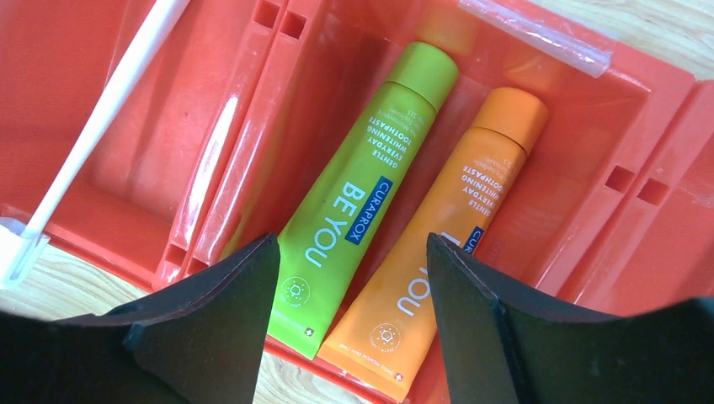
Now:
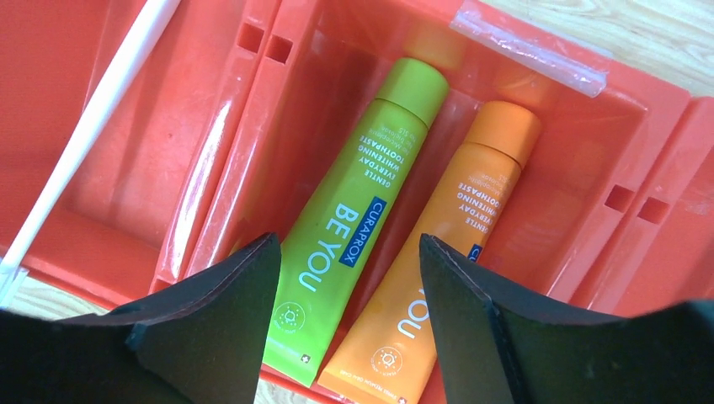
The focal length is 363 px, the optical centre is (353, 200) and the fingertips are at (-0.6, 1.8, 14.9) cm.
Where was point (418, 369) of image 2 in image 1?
[415, 346]
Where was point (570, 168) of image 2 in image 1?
[573, 154]
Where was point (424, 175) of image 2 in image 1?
[431, 160]
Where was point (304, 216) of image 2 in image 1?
[312, 194]
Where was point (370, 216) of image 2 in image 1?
[376, 195]
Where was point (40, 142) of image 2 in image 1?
[64, 118]
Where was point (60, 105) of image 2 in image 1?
[82, 83]
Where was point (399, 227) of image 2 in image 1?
[404, 208]
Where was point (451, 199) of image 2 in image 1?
[456, 181]
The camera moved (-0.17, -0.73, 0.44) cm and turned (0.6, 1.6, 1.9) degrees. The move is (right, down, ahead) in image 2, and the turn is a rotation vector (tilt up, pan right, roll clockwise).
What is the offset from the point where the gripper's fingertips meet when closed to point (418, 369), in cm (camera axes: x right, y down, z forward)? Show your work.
In image 1: (415, 346)
Lens distortion: small
Without the rotation = (415, 346) rotated by (-0.6, -1.6, -1.9) degrees = (410, 348)
Parallax in y = 348 − 369 = -21 px
Pixels from centre = 348 − 200 = 148 px
Depth = (focal length × move down − pixels from centre × move ahead) / parallax = (363 × (-0.73) − 148 × 0.44) / (-21) = (-264.99 − 65.12) / (-21) = -330.11 / (-21) = 15.7 cm
Right of the camera = (x − centre x) × depth / focal length = (418 − 353) × 15.7 / 363 = 2.8 cm
Down from the camera = (y − centre y) × depth / focal length = (369 − 200) × 15.7 / 363 = 7.3 cm
Offset = (right, down, depth) − fingertips = (2.8, 7.3, 15.7) − (-0.6, 1.8, 14.9) = (3.4, 5.5, 0.8) cm
Between the fingers? no
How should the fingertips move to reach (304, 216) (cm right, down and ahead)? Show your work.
In image 1: (312, 194)
Lens distortion: small
Without the rotation = (312, 194) rotated by (-0.6, -1.6, -1.9) degrees = (302, 199)
Parallax in y = 199 − 216 = -17 px
Pixels from centre = 199 − 200 = -1 px
Depth = (focal length × move down − pixels from centre × move ahead) / parallax = (363 × (-0.73) − (-1) × 0.44) / (-17) = (-264.99 − (-0.44)) / (-17) = -264.55 / (-17) = 15.6 cm
Right of the camera = (x − centre x) × depth / focal length = (304 − 353) × 15.6 / 363 = -2.1 cm
Down from the camera = (y − centre y) × depth / focal length = (216 − 200) × 15.6 / 363 = 0.7 cm
Offset = (right, down, depth) − fingertips = (-2.1, 0.7, 15.6) − (-0.6, 1.8, 14.9) = (-1.5, -1.1, 0.7) cm
Between the fingers? maybe
